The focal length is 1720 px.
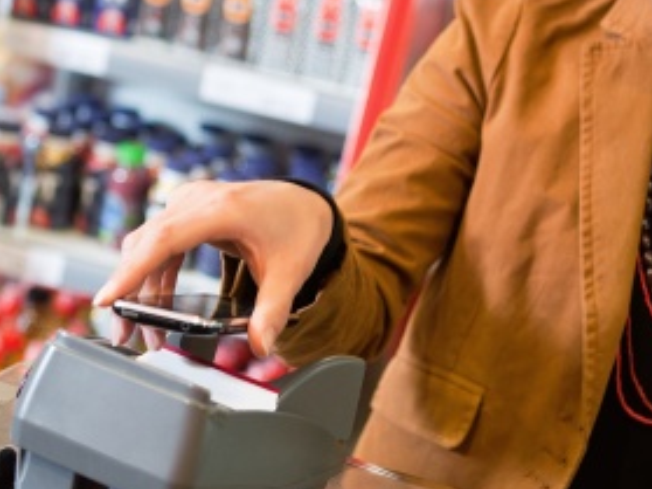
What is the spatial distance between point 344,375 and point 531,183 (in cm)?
60

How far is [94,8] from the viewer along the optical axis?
3.29 meters

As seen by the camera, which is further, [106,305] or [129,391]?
[106,305]

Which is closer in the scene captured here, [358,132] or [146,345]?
[146,345]

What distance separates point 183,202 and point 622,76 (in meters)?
0.59

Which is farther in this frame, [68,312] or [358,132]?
[68,312]

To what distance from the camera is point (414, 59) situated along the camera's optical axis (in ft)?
10.5

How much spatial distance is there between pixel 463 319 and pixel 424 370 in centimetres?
8

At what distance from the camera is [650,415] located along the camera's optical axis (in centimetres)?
191

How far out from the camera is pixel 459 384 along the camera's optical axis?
1945mm

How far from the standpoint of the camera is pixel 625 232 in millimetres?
1875

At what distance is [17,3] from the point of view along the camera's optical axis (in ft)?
10.8

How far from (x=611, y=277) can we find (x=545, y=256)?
0.08 m

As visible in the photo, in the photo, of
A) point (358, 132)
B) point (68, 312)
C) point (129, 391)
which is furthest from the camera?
point (68, 312)

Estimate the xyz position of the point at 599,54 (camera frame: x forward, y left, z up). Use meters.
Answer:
(1.95, -0.31, 0.21)

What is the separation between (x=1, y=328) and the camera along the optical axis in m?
3.45

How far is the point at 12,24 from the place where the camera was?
129 inches

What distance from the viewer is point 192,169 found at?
326 cm

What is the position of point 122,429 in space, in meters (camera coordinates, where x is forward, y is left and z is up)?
(1.19, 0.14, -0.13)

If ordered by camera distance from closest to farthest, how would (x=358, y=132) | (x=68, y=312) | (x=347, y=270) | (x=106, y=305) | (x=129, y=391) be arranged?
(x=129, y=391) < (x=106, y=305) < (x=347, y=270) < (x=358, y=132) < (x=68, y=312)

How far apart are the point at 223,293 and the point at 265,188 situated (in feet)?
0.36

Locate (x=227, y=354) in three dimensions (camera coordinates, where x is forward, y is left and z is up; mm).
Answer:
(3389, 192, -216)

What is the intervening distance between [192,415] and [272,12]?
2.08m
